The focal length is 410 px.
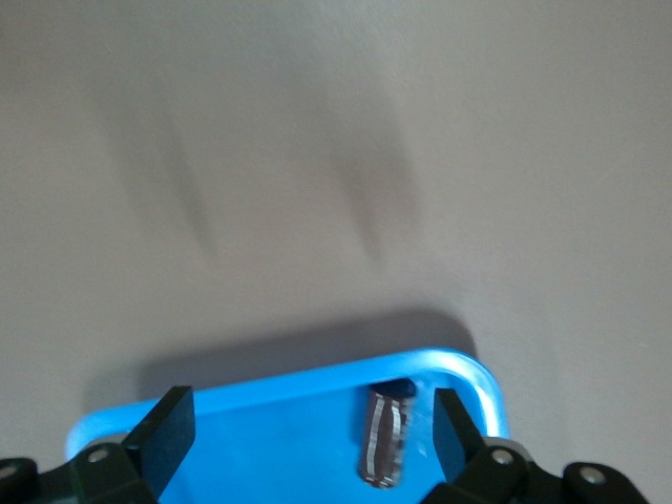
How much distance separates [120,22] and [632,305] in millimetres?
325

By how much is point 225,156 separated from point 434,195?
11.9 cm

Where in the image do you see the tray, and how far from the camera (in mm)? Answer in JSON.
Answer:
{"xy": [477, 369], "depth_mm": 215}

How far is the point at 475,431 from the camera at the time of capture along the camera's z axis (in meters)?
0.12

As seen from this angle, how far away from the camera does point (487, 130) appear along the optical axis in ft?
0.71

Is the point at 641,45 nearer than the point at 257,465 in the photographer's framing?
Yes

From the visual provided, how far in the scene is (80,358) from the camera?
0.872 feet

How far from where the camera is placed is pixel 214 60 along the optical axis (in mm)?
217

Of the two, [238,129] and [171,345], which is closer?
[238,129]

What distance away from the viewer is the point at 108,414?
0.24 meters

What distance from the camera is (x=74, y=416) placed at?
10.91 inches

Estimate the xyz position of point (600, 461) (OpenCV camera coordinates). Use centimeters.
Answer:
(16.7, 13.1, 25.8)

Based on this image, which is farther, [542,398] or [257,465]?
[257,465]

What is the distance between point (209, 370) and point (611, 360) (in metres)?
0.25

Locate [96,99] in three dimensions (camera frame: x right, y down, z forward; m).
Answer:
(-0.136, -0.088, 0.225)

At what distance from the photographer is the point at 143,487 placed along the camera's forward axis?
86 millimetres

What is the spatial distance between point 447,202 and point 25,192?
0.25 m

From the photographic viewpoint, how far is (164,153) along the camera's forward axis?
230 mm
